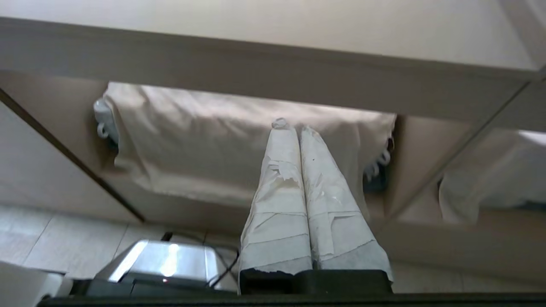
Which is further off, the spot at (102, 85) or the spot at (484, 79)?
spot at (102, 85)
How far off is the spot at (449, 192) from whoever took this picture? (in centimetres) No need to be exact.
73
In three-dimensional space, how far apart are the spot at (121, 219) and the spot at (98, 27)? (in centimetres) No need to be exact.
92
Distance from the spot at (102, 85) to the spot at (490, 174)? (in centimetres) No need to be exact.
99
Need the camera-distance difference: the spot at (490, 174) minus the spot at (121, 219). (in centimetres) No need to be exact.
-43
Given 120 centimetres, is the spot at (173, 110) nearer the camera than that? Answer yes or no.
Yes
